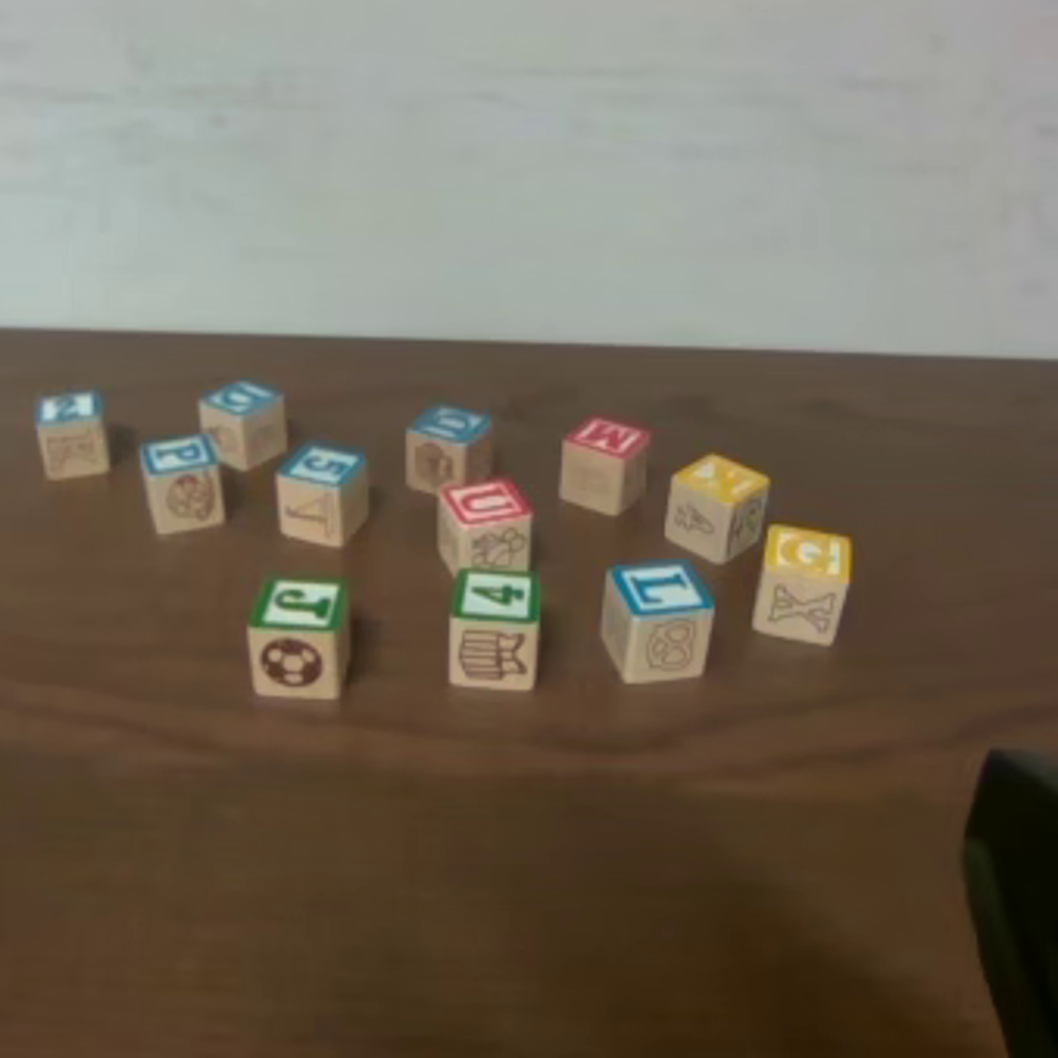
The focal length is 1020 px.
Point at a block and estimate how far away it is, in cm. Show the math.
Location: (660, 610)
Edges: (658, 563), (658, 678)
Size in the image = 678 − 563 = 115 px
Real size ≈ 4.1 cm
Depth = focal length × real size ÷ size in the image = 1020 × 4.1 ÷ 115 = 36.4 cm
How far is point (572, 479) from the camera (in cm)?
46.1
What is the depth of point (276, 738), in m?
0.338
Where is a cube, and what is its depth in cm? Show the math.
Location: (809, 557)
Edges: (794, 636), (814, 532)
Size in the image = √((814 − 794)² + (636 − 532)²) = 106 px
Real size ≈ 4.0 cm
Depth = focal length × real size ÷ size in the image = 1020 × 4.0 ÷ 106 = 38.5 cm
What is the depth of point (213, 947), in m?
0.271
